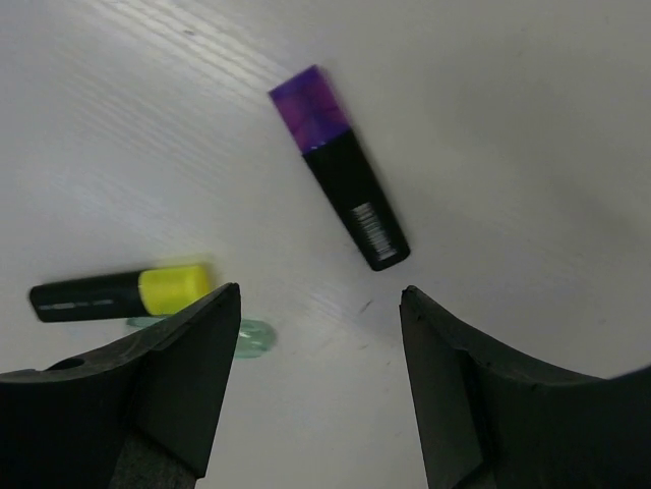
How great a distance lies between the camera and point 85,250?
0.741 feet

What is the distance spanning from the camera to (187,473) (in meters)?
0.098

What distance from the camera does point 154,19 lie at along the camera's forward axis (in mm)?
181

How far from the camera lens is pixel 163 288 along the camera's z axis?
21.5 cm

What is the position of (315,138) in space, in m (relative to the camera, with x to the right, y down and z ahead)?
(-0.009, -0.048, 0.183)

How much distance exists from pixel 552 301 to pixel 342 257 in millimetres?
123

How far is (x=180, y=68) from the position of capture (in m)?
0.188

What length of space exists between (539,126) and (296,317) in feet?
0.537

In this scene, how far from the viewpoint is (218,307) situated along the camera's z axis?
4.79 inches

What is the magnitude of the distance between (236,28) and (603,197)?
7.80 inches

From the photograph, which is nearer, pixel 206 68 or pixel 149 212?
pixel 206 68

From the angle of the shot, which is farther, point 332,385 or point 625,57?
point 332,385

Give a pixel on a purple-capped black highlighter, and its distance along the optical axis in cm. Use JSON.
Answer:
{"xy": [338, 168], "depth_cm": 19.0}

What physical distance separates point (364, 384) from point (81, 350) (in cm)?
18.2

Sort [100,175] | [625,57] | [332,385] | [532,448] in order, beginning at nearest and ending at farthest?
1. [532,448]
2. [625,57]
3. [100,175]
4. [332,385]

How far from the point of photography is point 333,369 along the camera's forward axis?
25.0cm

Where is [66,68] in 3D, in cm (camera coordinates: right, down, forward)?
(-12.9, -8.3, 19.0)

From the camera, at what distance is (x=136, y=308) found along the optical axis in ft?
0.721
